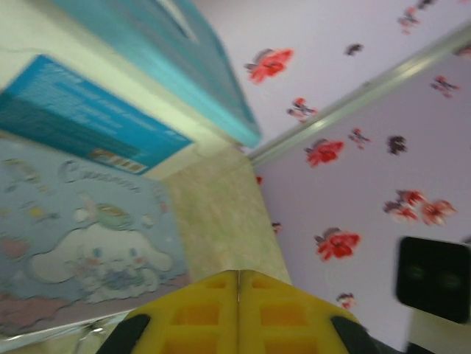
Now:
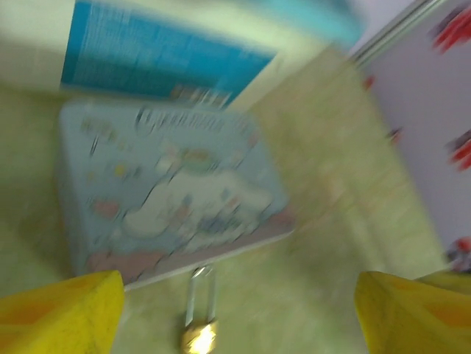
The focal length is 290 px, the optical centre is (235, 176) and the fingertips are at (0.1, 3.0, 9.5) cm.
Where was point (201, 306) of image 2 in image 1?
out of view
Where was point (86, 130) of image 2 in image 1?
[9, 167]
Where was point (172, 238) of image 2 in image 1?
[77, 287]
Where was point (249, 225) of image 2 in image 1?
[152, 284]
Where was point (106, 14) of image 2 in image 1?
[63, 71]
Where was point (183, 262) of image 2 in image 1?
[85, 313]
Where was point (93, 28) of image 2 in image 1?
[43, 77]
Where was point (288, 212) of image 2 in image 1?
[185, 279]
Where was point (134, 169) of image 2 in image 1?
[50, 213]
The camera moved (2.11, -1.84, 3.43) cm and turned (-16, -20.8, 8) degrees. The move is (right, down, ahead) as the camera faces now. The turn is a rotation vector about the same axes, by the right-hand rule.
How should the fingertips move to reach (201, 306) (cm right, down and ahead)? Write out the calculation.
In image 1: out of view, so can't triangulate
Estimated depth ~ 26.1 cm
Right of the camera = (x - centre x) * depth / focal length = (201 - 235) * 26.1 / 290 = -3.1 cm
Down from the camera = (y - centre y) * depth / focal length = (306 - 176) * 26.1 / 290 = 11.7 cm
From the fingertips = (right, down, depth) - fingertips = (-3.1, 11.7, 26.1) - (0.1, 3.0, 9.5) = (-3.2, 8.7, 16.6) cm
Between the fingers? no
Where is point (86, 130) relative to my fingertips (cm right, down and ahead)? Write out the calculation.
In image 1: (9, 167)
Lens distortion: small
Without the rotation = (9, 167) rotated by (16, 20.8, -8) degrees = (137, 113)
Parallax in x = 137 - 86 = 51 px
Pixels from centre = 137 - 235 = -98 px
Depth = (focal length * move right - pixels from centre * move ahead) / parallax = (290 * 2.11 - (-98) * 3.43) / 51 = (611.9 - (-336.14)) / 51 = 948.04 / 51 = 18.6 cm
Right of the camera = (x - centre x) * depth / focal length = (86 - 235) * 18.6 / 290 = -9.6 cm
Down from the camera = (y - centre y) * depth / focal length = (130 - 176) * 18.6 / 290 = -3.0 cm
From the fingertips = (right, down, depth) - fingertips = (-9.6, -3.0, 18.6) - (0.1, 3.0, 9.5) = (-9.7, -6.0, 9.1) cm
Between the fingers? no
